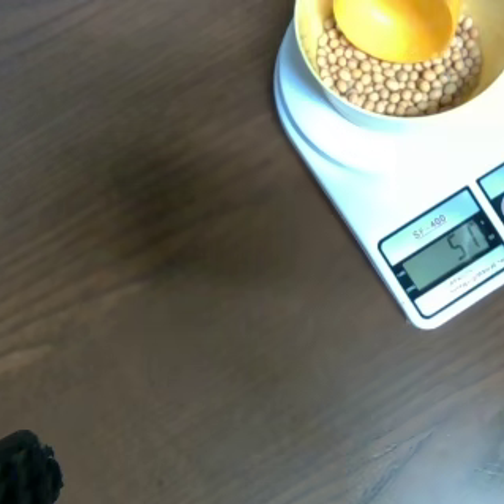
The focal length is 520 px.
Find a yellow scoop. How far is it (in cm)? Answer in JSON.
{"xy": [398, 30], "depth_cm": 28.7}
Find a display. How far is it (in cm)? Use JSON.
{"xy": [451, 252], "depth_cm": 31.1}
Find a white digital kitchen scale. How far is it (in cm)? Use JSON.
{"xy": [462, 198], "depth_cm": 31.2}
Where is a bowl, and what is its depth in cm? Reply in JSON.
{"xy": [501, 37], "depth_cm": 28.0}
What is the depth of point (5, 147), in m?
0.36
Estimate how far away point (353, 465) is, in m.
0.31
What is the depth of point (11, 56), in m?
0.37
